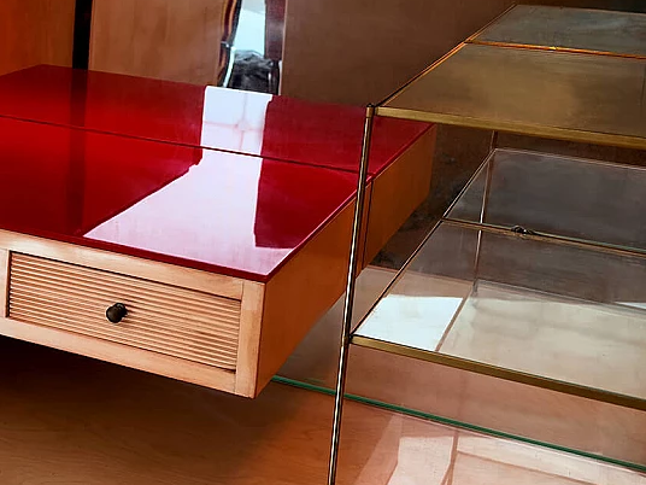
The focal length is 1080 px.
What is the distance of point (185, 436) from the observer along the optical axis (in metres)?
1.35

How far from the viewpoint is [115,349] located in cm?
108

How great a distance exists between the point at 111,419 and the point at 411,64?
0.58 metres

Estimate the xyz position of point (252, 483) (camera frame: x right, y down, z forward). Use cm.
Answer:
(-8, 28, 127)

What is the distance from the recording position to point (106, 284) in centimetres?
106

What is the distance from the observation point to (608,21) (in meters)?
1.17

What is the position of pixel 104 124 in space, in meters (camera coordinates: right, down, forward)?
(-0.28, -0.15, 1.38)

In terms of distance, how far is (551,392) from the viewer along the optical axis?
4.74 feet

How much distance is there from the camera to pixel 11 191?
118 cm

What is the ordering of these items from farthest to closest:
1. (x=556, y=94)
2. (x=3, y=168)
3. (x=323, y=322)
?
(x=323, y=322)
(x=3, y=168)
(x=556, y=94)

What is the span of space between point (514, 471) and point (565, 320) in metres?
0.36

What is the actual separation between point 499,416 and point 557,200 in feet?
1.04

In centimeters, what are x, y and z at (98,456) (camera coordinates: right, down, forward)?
(-27, 26, 129)

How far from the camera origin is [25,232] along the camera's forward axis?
107 centimetres

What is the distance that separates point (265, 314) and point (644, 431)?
1.94ft

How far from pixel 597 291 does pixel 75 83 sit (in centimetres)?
70

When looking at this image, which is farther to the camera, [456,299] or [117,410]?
[117,410]

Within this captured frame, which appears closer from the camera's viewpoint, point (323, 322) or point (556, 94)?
point (556, 94)

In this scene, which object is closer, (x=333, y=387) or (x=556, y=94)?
(x=556, y=94)

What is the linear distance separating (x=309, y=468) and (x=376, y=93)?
0.45 m

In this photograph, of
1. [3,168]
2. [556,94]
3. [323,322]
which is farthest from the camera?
[323,322]

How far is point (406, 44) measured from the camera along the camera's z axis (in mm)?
1252

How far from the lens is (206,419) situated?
1.39 m
